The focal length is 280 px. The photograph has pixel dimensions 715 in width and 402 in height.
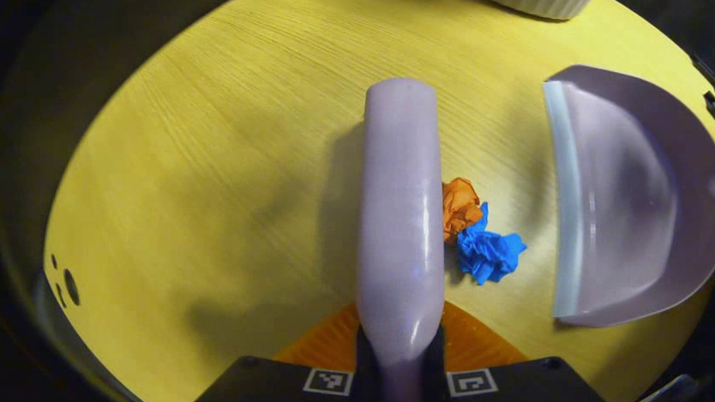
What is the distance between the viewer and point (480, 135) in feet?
0.501

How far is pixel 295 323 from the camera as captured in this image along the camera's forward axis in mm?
145

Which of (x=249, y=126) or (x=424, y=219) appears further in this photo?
(x=249, y=126)

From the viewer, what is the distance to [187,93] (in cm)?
18.4

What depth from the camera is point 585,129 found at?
5.64 inches

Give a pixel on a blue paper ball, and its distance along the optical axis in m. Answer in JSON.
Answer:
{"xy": [487, 254], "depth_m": 0.128}

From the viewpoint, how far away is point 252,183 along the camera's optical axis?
0.159 m

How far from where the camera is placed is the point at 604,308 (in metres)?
0.117

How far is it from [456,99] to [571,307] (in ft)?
0.576

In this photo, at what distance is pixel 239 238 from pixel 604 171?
9.87 inches

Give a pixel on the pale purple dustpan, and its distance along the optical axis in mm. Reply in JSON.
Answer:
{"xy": [633, 200], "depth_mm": 127}

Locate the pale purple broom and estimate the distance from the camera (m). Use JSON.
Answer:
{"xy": [401, 208], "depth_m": 0.110}

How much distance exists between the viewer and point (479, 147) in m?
0.152

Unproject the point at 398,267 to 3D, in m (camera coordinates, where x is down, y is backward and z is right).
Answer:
(0.030, -0.104, 0.015)

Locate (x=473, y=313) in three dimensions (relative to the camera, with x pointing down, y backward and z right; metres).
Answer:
(0.075, -0.136, 0.064)

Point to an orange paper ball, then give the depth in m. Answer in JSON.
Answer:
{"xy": [460, 205], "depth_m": 0.135}

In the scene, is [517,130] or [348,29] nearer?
[517,130]

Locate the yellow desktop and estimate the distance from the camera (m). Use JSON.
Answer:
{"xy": [209, 165], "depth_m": 0.165}

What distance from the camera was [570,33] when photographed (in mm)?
161

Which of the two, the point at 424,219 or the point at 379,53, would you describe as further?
the point at 379,53

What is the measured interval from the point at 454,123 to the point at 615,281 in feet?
0.570

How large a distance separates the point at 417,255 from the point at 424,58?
0.155 m
